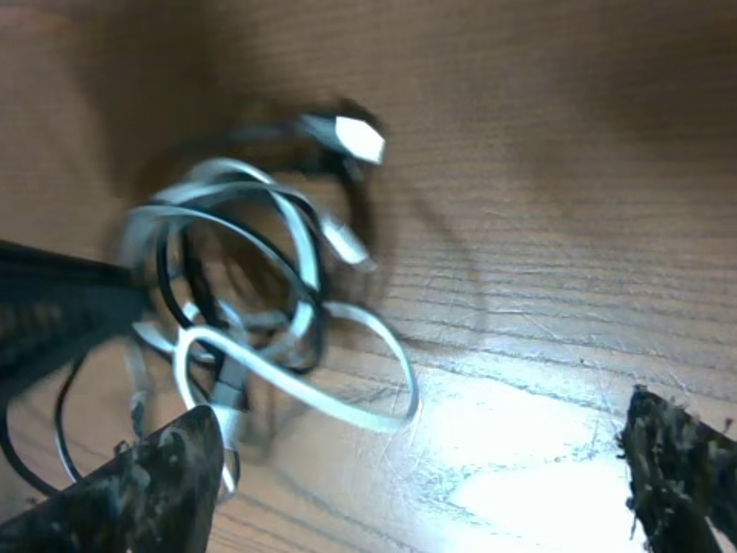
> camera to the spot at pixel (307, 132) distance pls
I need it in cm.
about 22.3 centimeters
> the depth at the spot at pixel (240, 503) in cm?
about 26.8 centimeters
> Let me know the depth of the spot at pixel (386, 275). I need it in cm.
about 21.4 centimeters
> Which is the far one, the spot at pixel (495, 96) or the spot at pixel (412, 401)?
the spot at pixel (412, 401)
